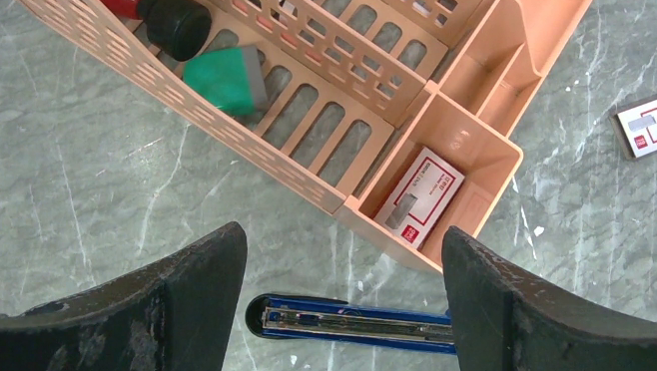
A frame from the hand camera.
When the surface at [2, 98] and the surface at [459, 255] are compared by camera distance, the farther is the surface at [2, 98].
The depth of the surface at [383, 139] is 0.319 meters.
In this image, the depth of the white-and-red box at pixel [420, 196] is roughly 0.302 meters.
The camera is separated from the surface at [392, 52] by 0.329 meters.
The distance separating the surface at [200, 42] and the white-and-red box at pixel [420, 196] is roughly 0.188 meters.
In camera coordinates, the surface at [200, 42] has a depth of 0.303 meters.
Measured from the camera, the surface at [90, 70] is 0.314 meters away.
